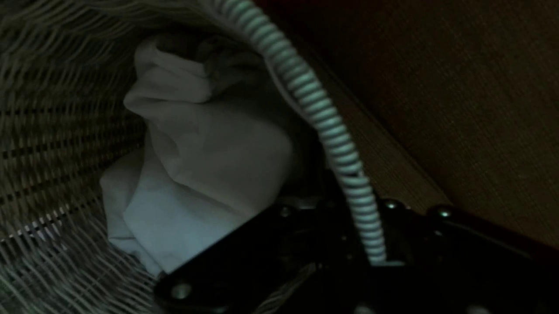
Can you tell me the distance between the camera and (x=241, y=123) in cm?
24.2

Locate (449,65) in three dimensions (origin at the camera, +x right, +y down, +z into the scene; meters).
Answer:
(0.167, -0.093, 0.319)

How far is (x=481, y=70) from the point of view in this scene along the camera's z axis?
0.31m

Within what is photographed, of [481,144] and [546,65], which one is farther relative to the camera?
[481,144]

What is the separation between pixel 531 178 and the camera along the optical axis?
333mm

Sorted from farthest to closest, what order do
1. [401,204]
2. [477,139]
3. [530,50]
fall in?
[477,139]
[530,50]
[401,204]

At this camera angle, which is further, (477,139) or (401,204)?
(477,139)

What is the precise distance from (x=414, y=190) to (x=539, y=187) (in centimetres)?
12.0

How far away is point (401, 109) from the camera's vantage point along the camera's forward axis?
0.35 meters

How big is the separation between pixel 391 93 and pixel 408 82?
0.02 meters

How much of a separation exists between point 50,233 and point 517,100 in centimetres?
45.1

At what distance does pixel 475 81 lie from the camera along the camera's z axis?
31.8 cm

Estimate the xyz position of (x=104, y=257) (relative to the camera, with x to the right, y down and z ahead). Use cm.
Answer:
(-16.3, 9.2, 29.4)

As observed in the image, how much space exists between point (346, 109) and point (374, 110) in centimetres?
3.1

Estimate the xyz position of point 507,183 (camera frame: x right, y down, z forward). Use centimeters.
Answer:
(24.0, 2.7, 34.1)

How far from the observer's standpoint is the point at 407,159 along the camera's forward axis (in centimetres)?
36.2

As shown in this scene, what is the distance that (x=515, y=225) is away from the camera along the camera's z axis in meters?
0.35

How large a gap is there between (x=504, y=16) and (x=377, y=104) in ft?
0.44

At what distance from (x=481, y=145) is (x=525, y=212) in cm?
9.0

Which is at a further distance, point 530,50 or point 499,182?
point 499,182

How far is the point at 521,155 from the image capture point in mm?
328

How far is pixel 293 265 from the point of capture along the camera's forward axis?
0.404 feet

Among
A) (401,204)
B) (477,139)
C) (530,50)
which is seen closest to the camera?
(401,204)
